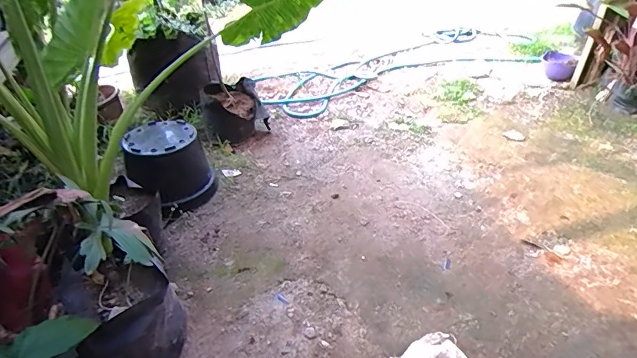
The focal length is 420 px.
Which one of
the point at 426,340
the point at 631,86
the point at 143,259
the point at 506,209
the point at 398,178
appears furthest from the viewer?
the point at 631,86

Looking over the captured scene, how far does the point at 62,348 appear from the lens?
68.1cm

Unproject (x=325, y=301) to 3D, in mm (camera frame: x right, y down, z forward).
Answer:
(18, 329, 1139)

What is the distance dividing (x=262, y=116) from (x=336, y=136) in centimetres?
35.2

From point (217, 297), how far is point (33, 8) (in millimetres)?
839

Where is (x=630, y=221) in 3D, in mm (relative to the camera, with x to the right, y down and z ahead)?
(982, 133, 1339)

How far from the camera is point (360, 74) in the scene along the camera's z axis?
87.99 inches

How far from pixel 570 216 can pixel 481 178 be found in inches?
12.26

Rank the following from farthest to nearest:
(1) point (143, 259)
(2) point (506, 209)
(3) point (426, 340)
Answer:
(2) point (506, 209)
(3) point (426, 340)
(1) point (143, 259)

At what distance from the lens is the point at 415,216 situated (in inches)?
55.40

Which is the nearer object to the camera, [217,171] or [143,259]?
[143,259]

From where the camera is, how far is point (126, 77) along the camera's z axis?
7.704ft

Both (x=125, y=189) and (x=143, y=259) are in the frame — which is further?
(x=125, y=189)

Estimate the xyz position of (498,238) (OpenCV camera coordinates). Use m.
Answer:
(0.561, 0.186, 1.321)

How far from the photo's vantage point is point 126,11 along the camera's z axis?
1558 millimetres

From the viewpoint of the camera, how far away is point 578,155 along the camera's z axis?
5.477 feet

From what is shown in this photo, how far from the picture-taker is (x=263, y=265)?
1231 mm

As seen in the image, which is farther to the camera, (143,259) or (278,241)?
(278,241)

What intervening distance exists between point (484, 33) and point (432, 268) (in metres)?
1.918

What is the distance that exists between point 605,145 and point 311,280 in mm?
1359

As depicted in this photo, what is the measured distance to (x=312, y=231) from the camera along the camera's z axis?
1.360m

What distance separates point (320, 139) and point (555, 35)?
1601 millimetres

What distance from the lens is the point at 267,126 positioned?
1.855 meters
